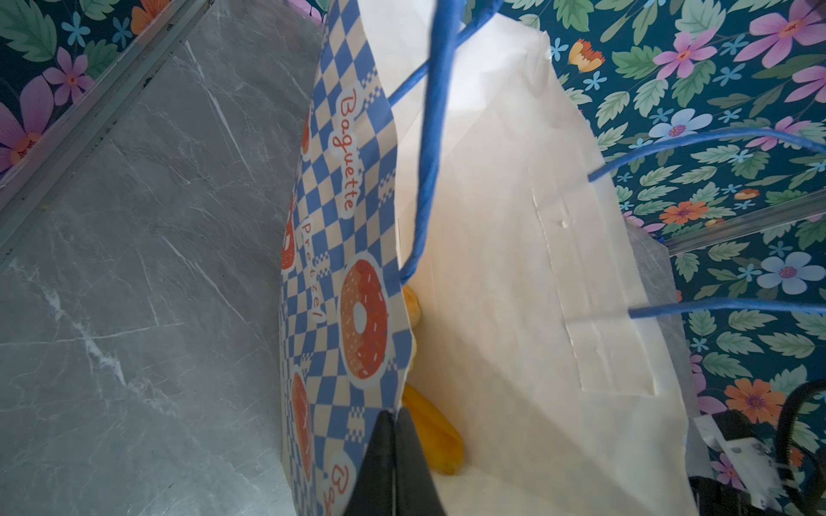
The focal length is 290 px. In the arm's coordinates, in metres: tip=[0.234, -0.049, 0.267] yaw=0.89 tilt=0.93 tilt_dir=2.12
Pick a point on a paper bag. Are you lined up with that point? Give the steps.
Paper bag: at (349, 224)
Where the gripper would land if lowered straight down: (297, 400)
Offset right in the image: about -0.019 m (measured parallel to the ground, though from here the point appears right of the landing spot)
Offset up in the image: about 0.068 m
Image right, in the arm's axes = (cos(yaw), sin(yaw)) = (cos(0.89), sin(0.89)) = (0.629, 0.777)
Image up, in the arm's axes = (-sin(yaw), cos(yaw)) = (-0.777, 0.629)
Move = offset right * image right + offset up * image up = -0.019 * (0.629, 0.777) + 0.068 * (-0.777, 0.629) = (-0.065, 0.028) m
New position = tip + move = (0.234, -0.049) + (-0.065, 0.028) = (0.169, -0.021) m
Length of the move = sqrt((-0.065)^2 + 0.028^2) = 0.071 m
Lined up (within 0.02 m)? 0.071 >= 0.02, so no
